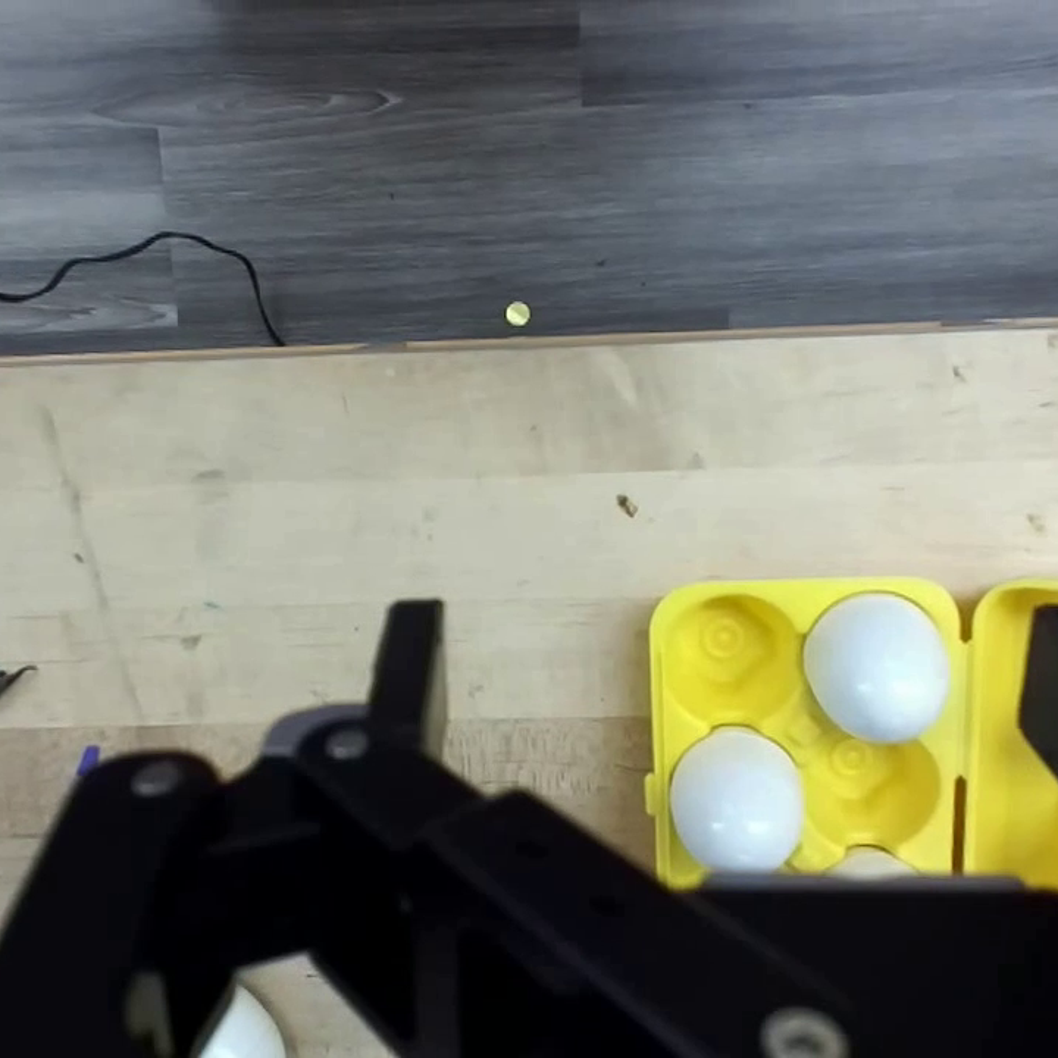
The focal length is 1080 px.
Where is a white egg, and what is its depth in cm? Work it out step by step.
Pixel: (879, 667)
Opposite edges: (876, 592), (876, 744)
Size in the image = 744 - 592 = 152 px
Physical size ≈ 4.8 cm
Distance = focal length · physical size / size in the image = 1080 · 4.8 / 152 = 34.1 cm
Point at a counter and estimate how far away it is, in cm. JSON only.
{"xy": [177, 516], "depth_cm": 39.3}
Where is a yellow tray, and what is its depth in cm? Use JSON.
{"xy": [870, 786], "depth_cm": 38.1}
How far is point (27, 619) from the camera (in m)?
0.404
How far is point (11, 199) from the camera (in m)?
1.293
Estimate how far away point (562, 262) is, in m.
1.279
